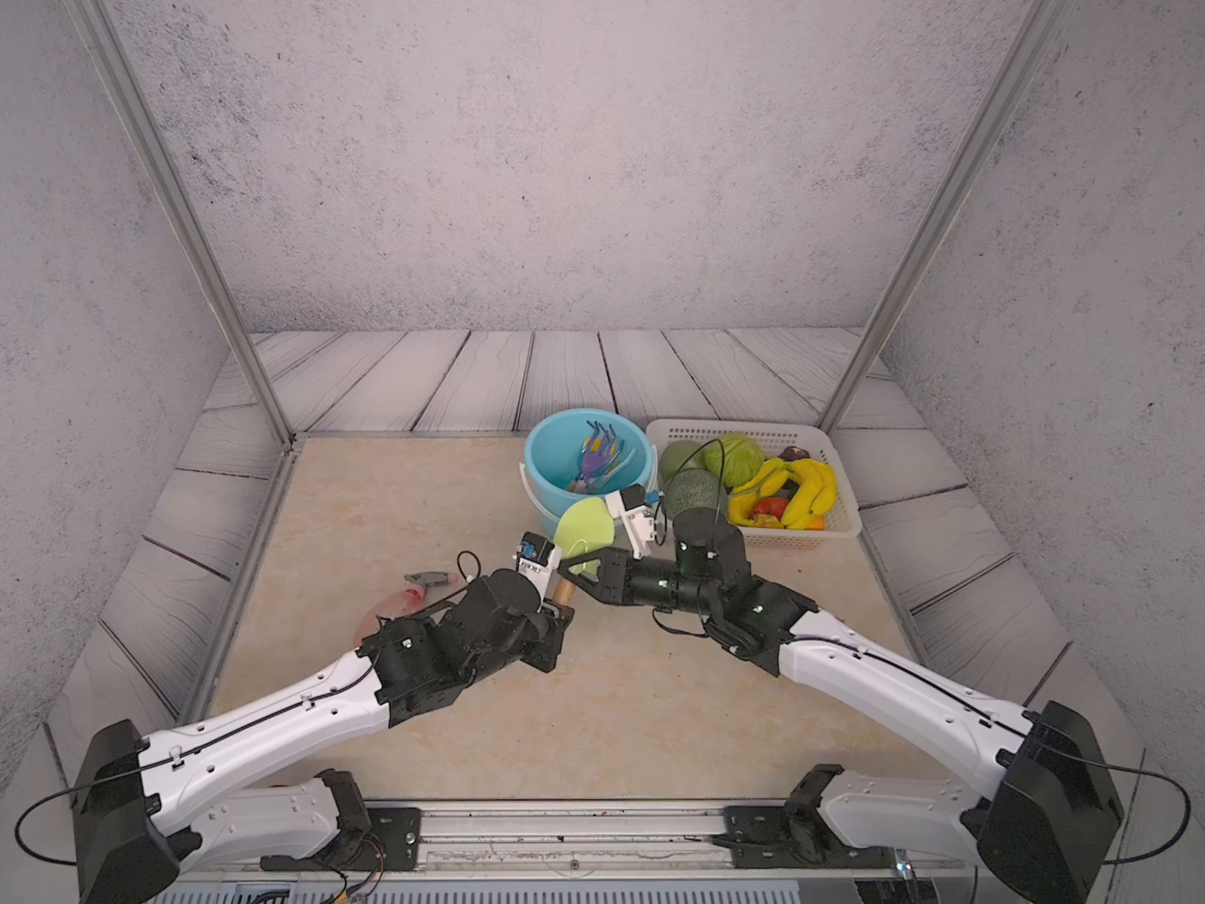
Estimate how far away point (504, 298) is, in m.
1.029
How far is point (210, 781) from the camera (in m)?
0.420
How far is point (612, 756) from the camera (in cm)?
81.9
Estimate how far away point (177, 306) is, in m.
0.910
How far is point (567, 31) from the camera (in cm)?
74.2
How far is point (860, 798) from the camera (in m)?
0.595
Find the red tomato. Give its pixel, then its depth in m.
(776, 507), 0.992 m
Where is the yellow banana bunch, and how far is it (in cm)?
(816, 493), 97.4 cm
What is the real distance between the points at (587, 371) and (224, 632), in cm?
81.5
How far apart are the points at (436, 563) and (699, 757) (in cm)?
52.4
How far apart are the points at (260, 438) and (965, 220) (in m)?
1.309
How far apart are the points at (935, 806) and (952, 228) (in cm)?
84.7
